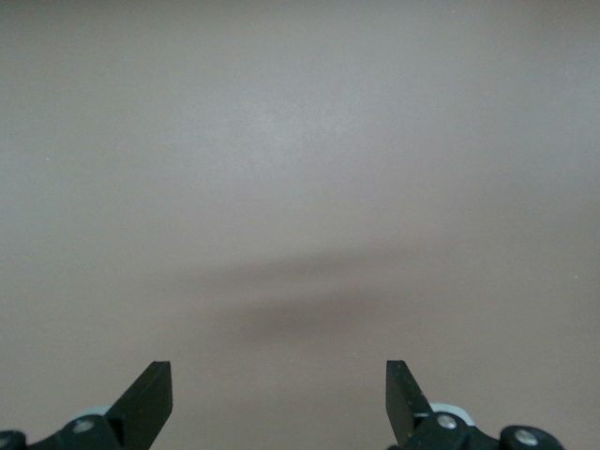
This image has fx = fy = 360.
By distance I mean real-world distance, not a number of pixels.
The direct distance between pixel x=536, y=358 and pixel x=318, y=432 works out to 15.1 inches.
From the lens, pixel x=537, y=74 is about 21.3 inches away.
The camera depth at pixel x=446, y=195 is 22.0 inches.
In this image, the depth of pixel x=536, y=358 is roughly 23.6 inches.
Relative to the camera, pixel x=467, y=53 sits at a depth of 21.0 inches.
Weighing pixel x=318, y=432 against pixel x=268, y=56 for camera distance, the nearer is pixel x=268, y=56.
